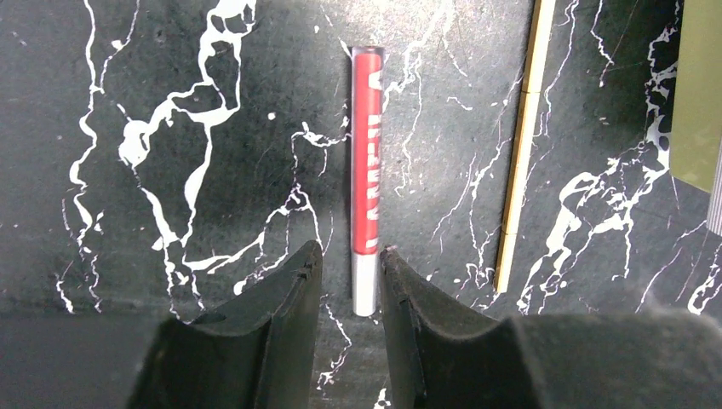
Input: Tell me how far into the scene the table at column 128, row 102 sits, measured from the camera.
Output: 146 millimeters
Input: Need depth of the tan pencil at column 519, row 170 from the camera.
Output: 180 millimeters
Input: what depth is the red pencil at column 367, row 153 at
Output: 156 millimeters
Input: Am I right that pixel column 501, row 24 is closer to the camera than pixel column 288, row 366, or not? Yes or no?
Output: no
